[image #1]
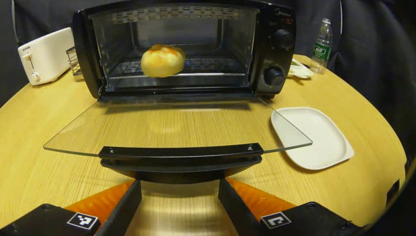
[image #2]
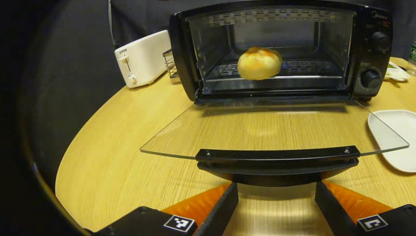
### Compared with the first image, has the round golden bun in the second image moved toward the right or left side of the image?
right

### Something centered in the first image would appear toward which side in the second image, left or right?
right

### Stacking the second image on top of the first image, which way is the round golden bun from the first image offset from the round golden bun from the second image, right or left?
left

